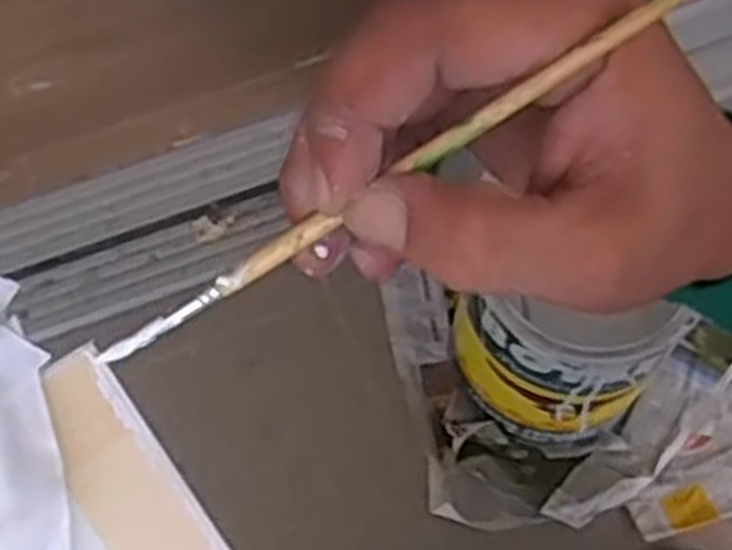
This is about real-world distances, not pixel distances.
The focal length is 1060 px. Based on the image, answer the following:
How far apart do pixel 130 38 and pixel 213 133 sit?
0.521 feet

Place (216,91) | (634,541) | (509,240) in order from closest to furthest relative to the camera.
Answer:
1. (509,240)
2. (634,541)
3. (216,91)

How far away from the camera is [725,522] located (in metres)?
0.86

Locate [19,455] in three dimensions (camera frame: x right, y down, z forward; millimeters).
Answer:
(-87, 45, 262)

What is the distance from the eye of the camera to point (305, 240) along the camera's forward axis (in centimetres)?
25.7

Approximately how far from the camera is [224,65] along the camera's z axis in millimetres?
1059

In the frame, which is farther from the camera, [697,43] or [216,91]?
[216,91]

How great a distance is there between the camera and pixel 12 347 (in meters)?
0.27

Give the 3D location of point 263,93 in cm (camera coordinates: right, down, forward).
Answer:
(-9.6, -17.0, 100.4)

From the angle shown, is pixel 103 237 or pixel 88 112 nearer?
pixel 103 237

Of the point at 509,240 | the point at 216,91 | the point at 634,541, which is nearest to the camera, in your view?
the point at 509,240

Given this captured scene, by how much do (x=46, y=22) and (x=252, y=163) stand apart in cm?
27.4

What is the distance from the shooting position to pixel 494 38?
22.9 cm

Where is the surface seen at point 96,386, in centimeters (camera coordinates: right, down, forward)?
(-7.1, 2.9, 27.6)

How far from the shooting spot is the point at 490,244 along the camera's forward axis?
23.6 centimetres

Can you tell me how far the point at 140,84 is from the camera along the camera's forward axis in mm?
1037

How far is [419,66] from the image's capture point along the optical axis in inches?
9.00

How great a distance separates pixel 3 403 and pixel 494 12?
0.15m

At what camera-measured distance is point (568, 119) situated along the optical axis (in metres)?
0.25

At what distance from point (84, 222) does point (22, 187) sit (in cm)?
7.0

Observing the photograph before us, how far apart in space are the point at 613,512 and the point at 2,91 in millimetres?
678

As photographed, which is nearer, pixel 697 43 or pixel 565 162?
pixel 565 162

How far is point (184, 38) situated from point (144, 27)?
4.0 centimetres
